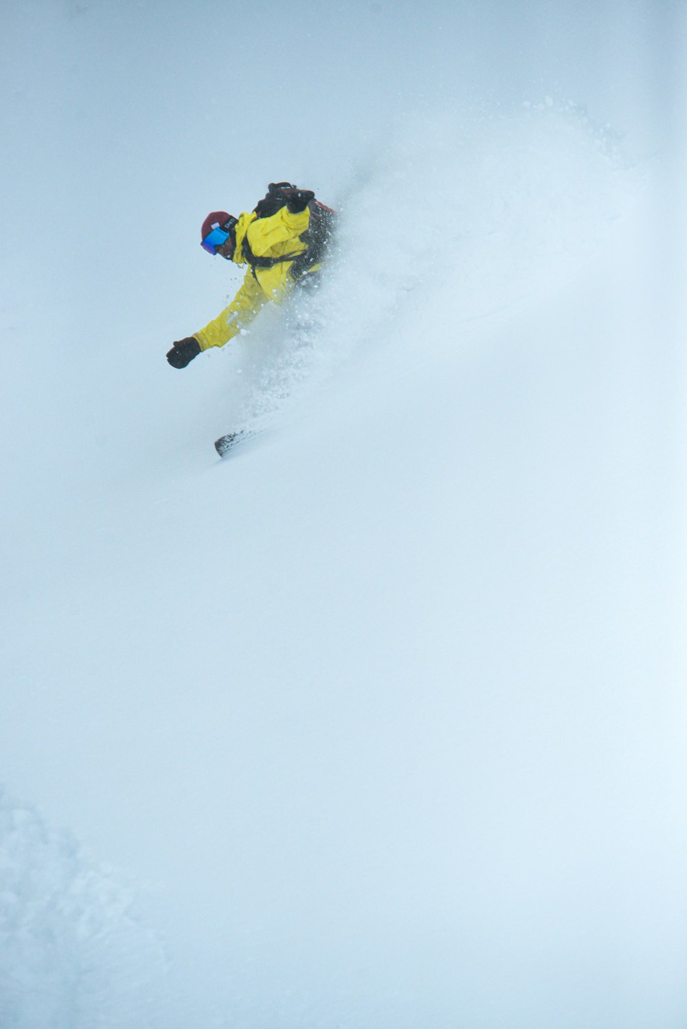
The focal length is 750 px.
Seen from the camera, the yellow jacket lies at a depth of 3.63 m.
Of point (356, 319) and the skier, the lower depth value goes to the skier.
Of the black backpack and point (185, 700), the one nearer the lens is point (185, 700).
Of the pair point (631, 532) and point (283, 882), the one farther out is point (631, 532).
